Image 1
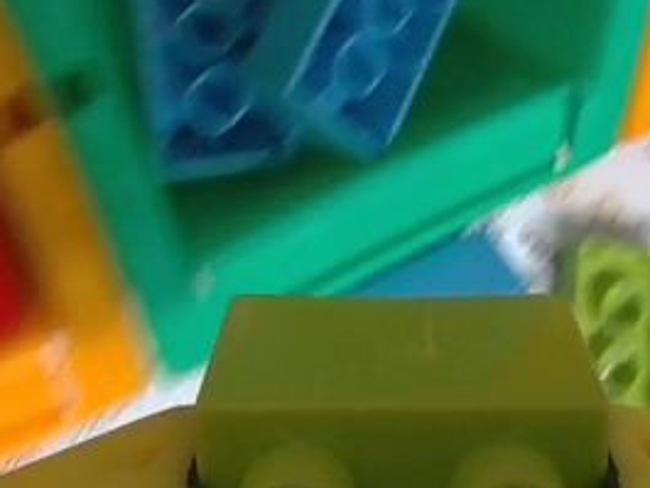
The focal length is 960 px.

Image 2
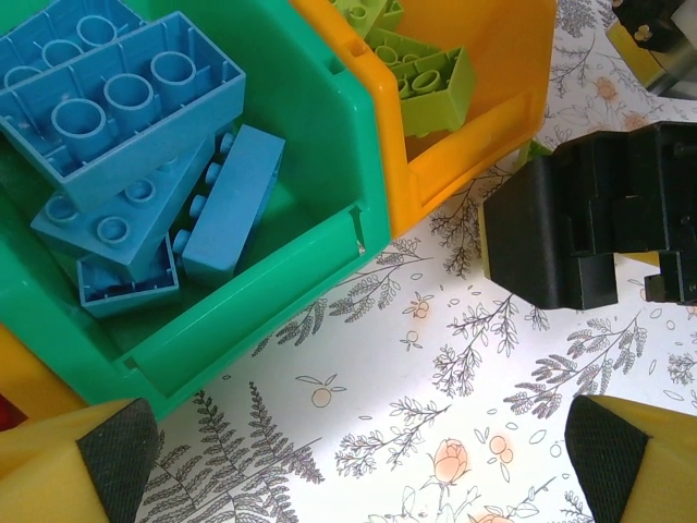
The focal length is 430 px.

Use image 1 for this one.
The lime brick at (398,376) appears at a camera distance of 8 cm.
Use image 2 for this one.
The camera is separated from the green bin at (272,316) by 15 cm.
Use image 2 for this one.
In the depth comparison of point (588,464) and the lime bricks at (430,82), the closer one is point (588,464).
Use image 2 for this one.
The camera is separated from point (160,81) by 13 cm.
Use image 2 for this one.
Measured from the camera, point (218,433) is 17 cm away.
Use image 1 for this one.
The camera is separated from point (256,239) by 20 cm.
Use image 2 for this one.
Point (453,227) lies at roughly 23 cm from the camera.
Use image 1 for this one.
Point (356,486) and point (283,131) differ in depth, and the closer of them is point (356,486).
